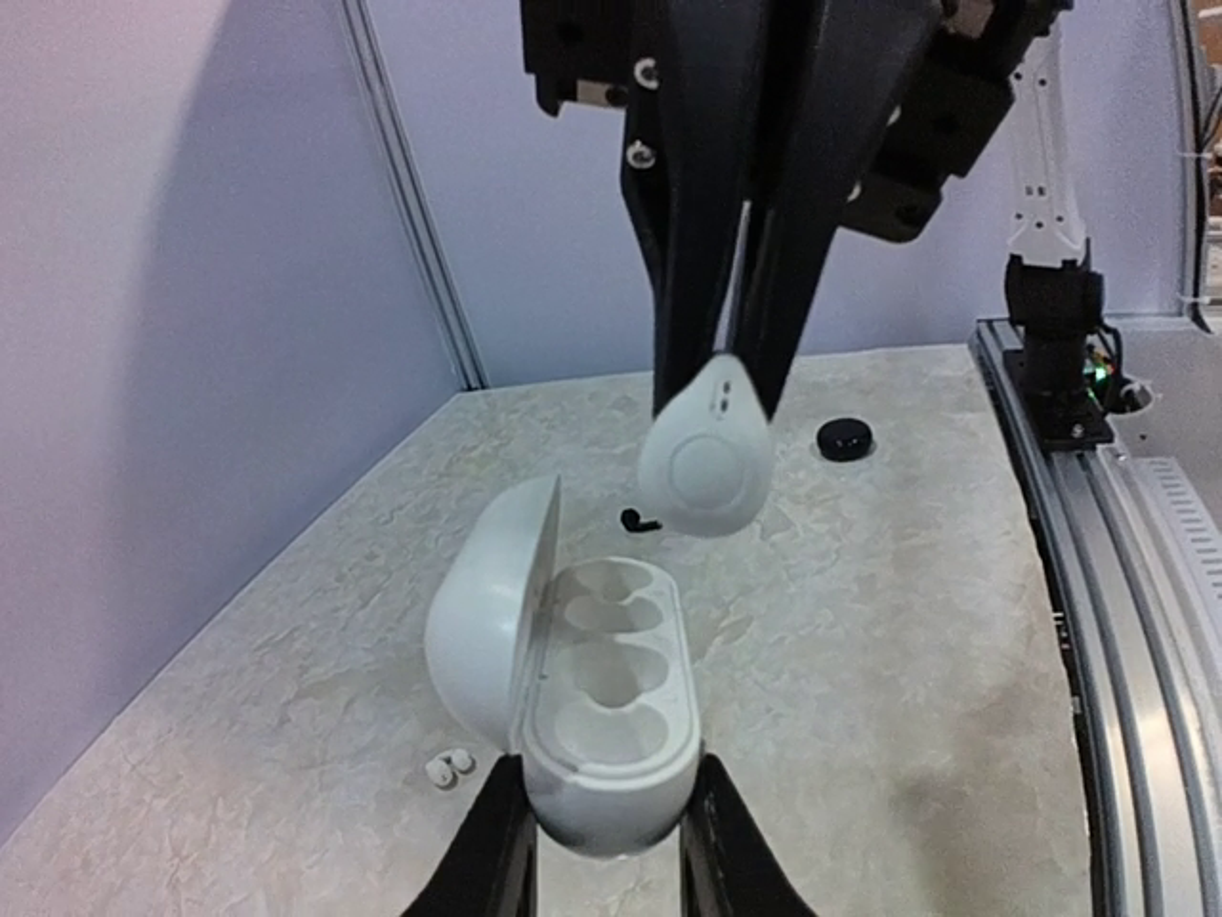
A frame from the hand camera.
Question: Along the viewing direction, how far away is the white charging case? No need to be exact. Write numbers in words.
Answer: nine centimetres

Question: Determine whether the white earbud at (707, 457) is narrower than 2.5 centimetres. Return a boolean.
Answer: true

